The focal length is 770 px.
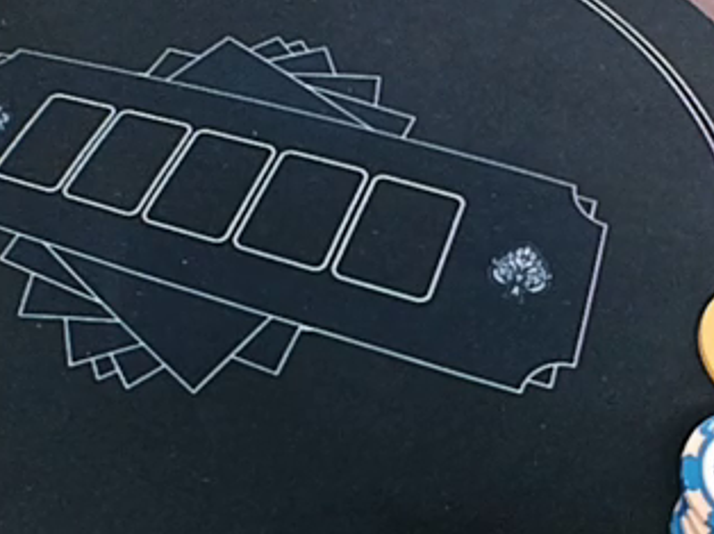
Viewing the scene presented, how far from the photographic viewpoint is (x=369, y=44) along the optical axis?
0.32 meters

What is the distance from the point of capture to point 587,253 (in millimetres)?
253

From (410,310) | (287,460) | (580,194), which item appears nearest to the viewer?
(287,460)

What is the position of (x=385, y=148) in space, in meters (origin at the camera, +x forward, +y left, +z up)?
(0.280, -0.010, 0.043)

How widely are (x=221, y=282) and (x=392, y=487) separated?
0.283 feet

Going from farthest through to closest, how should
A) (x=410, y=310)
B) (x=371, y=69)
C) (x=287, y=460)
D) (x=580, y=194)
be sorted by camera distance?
(x=371, y=69) → (x=580, y=194) → (x=410, y=310) → (x=287, y=460)

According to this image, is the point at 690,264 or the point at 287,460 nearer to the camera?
the point at 287,460

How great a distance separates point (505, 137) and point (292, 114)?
0.266ft

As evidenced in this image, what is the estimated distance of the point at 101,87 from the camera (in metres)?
0.30

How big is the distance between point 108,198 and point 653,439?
201 millimetres

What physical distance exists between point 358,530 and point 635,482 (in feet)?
0.27

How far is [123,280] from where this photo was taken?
0.25 meters

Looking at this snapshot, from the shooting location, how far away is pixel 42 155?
281 millimetres

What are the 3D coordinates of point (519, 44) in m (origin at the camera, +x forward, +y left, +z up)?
(0.315, -0.067, 0.095)

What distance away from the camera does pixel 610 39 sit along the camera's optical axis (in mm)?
319

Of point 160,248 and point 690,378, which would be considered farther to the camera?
point 160,248

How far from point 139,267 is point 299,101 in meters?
0.09

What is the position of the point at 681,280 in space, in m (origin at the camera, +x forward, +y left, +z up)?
(0.247, -0.110, -0.004)

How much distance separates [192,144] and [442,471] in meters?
0.15

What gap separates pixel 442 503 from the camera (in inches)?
8.11

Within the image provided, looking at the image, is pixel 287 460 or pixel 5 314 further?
pixel 5 314

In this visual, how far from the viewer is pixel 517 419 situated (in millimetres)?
220

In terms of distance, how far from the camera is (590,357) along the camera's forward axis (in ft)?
0.76
